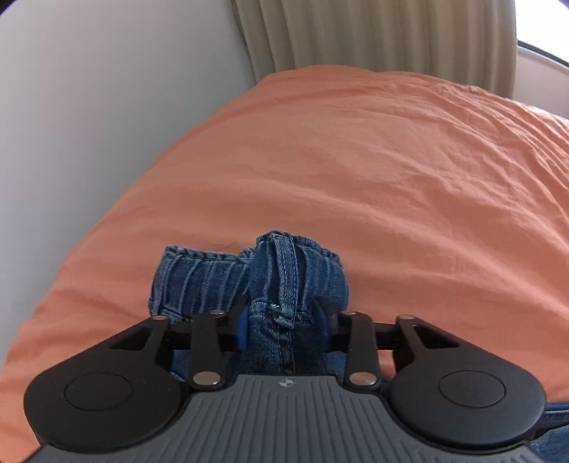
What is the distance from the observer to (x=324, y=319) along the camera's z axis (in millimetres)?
104

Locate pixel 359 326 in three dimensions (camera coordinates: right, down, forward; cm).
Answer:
(2.7, 3.2, 9.0)

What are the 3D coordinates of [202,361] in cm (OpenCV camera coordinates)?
(-2.4, 3.5, 6.7)

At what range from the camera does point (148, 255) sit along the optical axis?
27.0 centimetres

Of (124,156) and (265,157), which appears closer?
(265,157)

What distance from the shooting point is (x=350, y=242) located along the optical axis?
24.3 centimetres

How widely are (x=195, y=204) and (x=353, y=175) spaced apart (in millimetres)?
197

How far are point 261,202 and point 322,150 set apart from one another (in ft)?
0.422

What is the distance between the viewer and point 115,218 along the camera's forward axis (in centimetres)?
33.6

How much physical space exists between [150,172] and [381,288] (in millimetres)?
406

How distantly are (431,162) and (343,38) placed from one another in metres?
1.115

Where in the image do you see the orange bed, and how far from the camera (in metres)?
(391, 160), 0.320 metres

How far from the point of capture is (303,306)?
0.131 m

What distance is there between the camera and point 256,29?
111.6 cm

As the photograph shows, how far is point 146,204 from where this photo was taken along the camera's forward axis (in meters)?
0.339

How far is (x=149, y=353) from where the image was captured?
0.066m

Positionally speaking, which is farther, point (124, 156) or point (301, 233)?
point (124, 156)

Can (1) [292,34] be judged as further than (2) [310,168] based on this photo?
Yes
